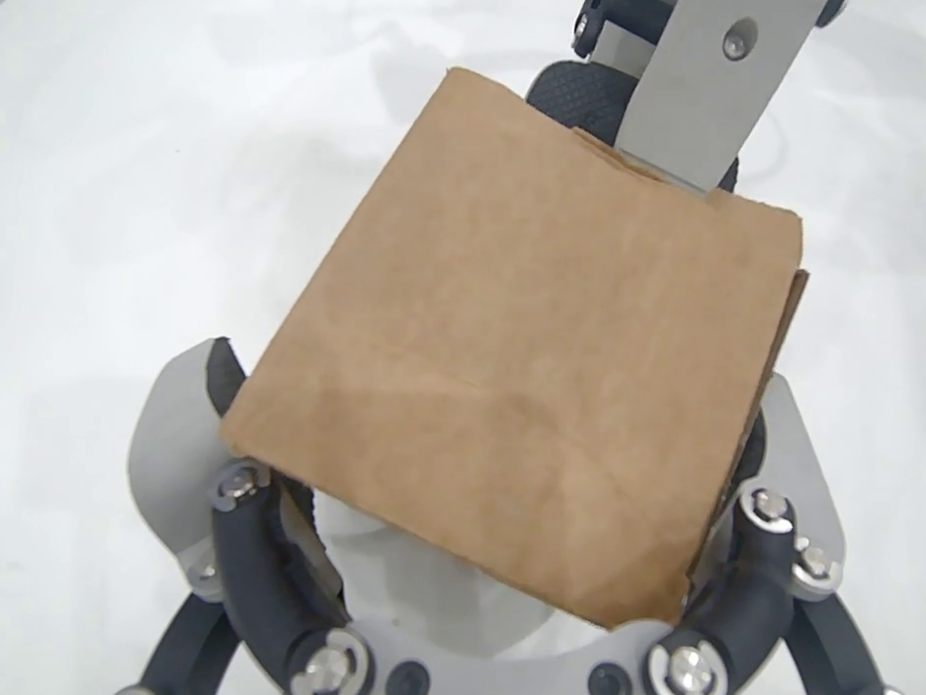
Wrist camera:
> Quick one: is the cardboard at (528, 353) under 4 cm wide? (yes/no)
No.
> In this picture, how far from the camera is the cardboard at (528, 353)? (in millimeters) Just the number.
92
